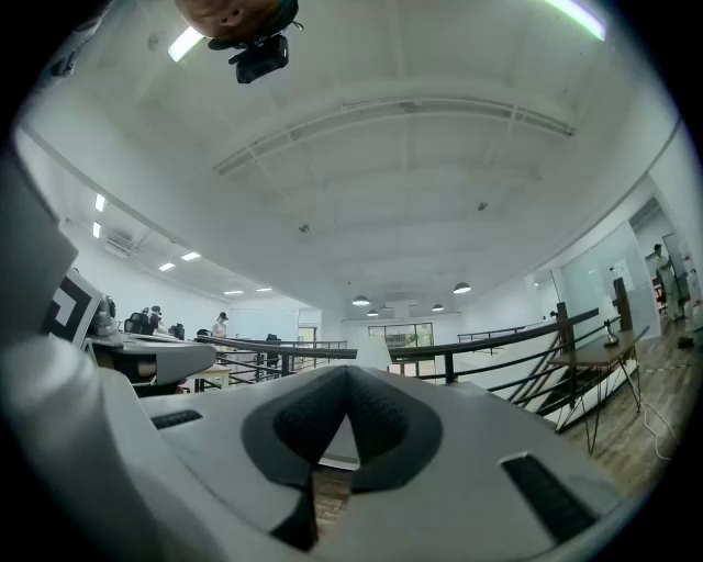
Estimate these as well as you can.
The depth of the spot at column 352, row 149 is 1.76 m.
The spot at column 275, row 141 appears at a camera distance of 1.55 m.
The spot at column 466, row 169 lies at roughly 1.80 m from the camera.
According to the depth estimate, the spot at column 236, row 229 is 2.02 m from the camera.
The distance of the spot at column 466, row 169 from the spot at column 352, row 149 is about 1.61 m.
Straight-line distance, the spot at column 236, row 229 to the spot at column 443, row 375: 2.89 m.
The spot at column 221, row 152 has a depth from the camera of 1.50 m.
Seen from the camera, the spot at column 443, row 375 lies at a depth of 1.06 m.
